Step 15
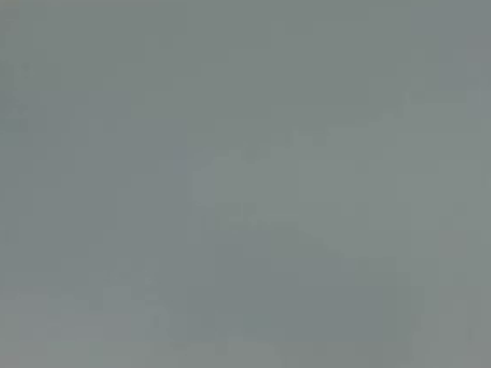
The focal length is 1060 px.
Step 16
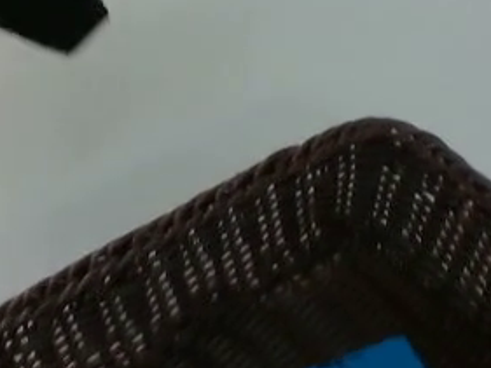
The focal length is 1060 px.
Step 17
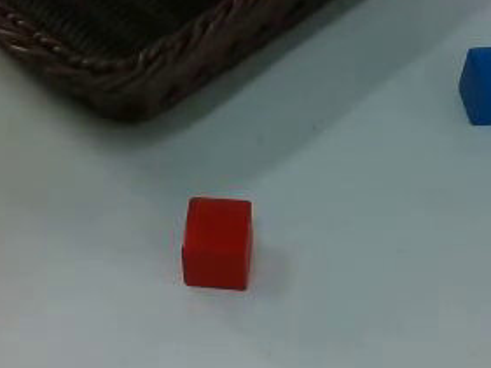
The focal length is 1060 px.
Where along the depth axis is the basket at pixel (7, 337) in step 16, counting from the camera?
47.6 centimeters
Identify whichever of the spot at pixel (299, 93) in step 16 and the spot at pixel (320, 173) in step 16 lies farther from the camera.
the spot at pixel (299, 93) in step 16
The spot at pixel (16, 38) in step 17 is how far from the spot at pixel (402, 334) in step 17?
22.4 centimeters
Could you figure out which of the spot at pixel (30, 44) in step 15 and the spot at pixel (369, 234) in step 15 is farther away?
the spot at pixel (30, 44) in step 15
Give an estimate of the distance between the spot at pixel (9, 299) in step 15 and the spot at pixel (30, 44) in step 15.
15.9 centimeters
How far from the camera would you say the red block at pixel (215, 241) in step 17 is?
46.1 centimeters
